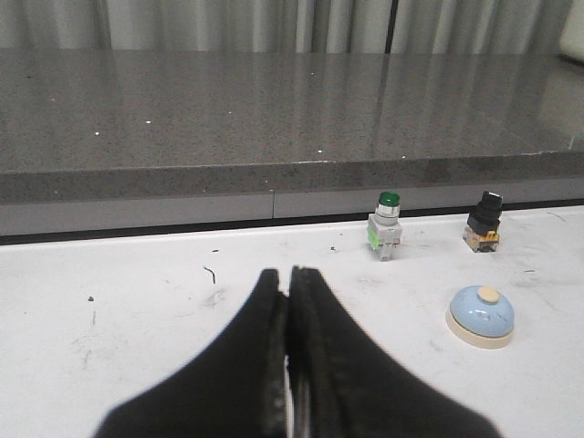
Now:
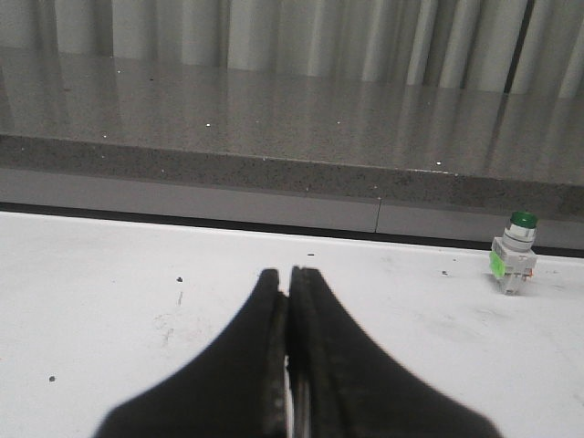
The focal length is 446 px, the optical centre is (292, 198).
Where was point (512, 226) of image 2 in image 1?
[380, 206]
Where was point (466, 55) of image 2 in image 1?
[348, 19]
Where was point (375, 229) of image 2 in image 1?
[272, 215]
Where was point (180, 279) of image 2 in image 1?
[91, 299]
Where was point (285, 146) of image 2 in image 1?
[177, 150]
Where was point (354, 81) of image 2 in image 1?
[245, 54]
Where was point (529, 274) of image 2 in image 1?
[398, 242]
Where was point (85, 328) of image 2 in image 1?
[5, 366]
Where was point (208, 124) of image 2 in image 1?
[97, 132]
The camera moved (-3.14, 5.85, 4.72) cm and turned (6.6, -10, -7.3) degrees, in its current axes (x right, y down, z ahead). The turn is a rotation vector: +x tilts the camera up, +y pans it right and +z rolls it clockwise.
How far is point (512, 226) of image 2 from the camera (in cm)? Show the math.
Match in image 1: (380, 206)
Lens distortion: small
Corrected for the turn = (380, 206) rotated by (-6.6, 10, 7.3) degrees = (461, 277)
Parallax in x = 461 - 512 = -51 px
Pixels from centre = 461 - 292 = 169 px
Depth = (focal length * move right - pixels from centre * move ahead) / parallax = (446 * (-3.14) - 169 * 4.72) / (-51) = (-1400.44 - 797.68) / (-51) = -2198.12 / (-51) = 43.1 cm
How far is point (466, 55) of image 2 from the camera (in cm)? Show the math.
Match in image 1: (348, 19)
Lens distortion: small
Corrected for the turn = (348, 19) rotated by (-6.6, 10, 7.3) degrees = (445, 84)
Parallax in y = 84 - 55 = 29 px
Pixels from centre = 84 - 198 = -114 px
Depth = (focal length * move down - pixels from centre * move ahead) / parallax = (446 * 5.85 - (-114) * 4.72) / 29 = (2609.1 - (-538.08)) / 29 = 3147.18 / 29 = 108.5 cm
